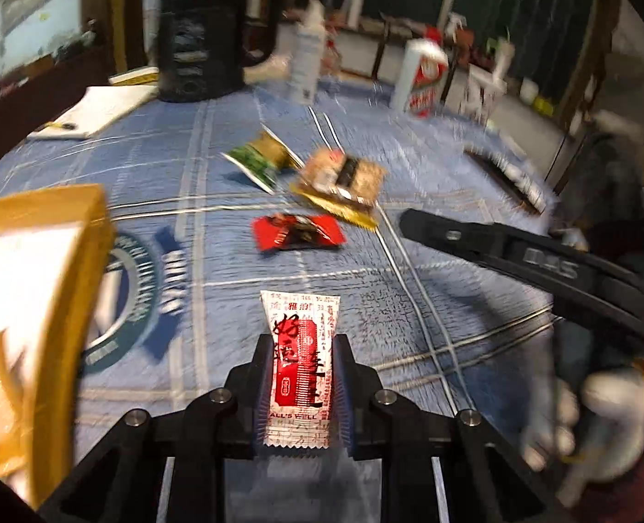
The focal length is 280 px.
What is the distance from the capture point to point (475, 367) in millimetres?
166

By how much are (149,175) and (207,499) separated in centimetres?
26.7

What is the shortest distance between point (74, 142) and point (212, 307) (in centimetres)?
34.6

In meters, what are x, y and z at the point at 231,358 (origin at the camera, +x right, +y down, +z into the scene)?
(-0.048, 0.052, 0.141)

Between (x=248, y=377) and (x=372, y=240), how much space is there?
0.525 feet

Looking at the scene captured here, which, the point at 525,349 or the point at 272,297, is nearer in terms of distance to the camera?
the point at 272,297

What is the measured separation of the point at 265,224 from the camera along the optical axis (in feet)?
0.641

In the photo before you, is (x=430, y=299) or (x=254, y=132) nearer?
(x=430, y=299)

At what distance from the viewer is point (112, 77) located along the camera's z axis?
0.447m

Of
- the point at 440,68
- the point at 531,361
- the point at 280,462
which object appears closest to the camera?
the point at 280,462

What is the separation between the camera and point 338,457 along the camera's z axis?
0.118 meters

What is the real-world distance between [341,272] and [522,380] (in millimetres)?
170

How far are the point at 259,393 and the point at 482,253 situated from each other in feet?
0.332

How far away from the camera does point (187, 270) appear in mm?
170

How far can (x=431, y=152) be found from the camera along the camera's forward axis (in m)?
0.369

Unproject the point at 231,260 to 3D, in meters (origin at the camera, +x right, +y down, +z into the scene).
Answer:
(-0.060, -0.001, 0.181)

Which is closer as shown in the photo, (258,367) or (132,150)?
(258,367)

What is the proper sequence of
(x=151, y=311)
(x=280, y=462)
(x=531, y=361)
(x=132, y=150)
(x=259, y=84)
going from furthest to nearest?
(x=259, y=84)
(x=132, y=150)
(x=531, y=361)
(x=151, y=311)
(x=280, y=462)

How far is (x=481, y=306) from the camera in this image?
0.667 feet

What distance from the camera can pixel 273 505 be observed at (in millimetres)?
95

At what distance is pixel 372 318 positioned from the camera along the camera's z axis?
17.5 centimetres

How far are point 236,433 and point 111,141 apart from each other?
14.36 inches

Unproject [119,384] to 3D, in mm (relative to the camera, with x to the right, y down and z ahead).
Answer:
(-108, 66, 113)
